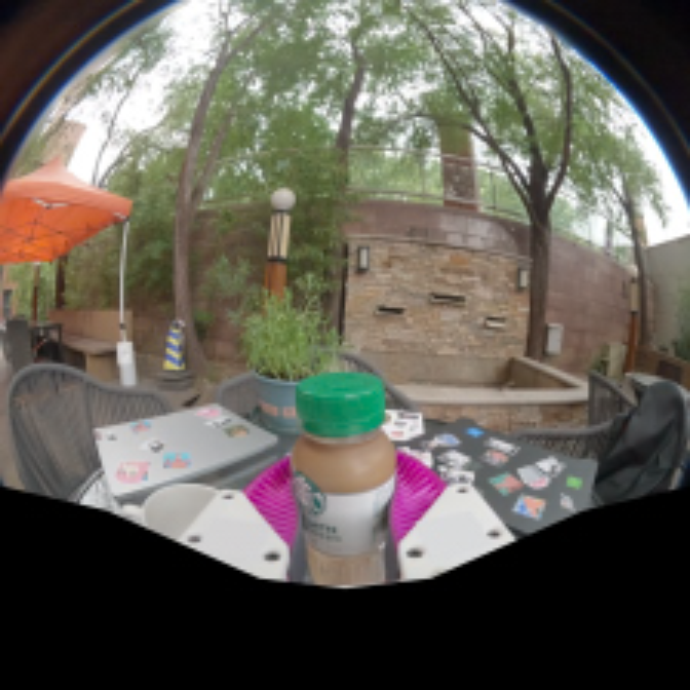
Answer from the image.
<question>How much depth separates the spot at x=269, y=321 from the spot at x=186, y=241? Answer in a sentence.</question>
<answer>Seen from the camera, the spot at x=186, y=241 lies further off than the spot at x=269, y=321 by about 2.23 meters.</answer>
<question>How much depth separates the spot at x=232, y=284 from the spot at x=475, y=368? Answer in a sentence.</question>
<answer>Seen from the camera, the spot at x=475, y=368 lies further off than the spot at x=232, y=284 by about 0.96 meters.</answer>
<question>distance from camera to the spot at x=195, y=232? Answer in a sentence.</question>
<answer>From the viewpoint of this photo, the spot at x=195, y=232 is 3.28 meters away.</answer>
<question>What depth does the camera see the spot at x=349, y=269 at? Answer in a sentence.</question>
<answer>Measured from the camera, the spot at x=349, y=269 is 3.27 meters away.</answer>
